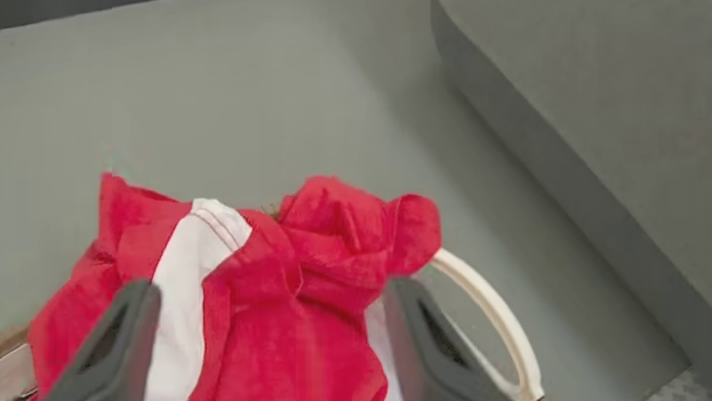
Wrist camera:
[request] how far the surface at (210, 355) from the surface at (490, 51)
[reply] 38.3 cm
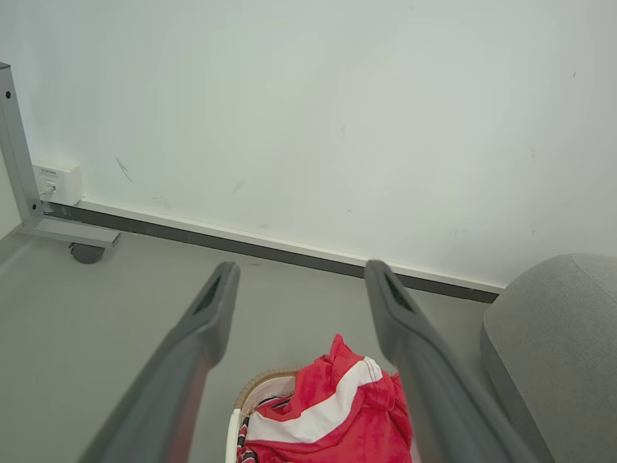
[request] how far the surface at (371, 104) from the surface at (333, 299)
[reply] 46.0 cm
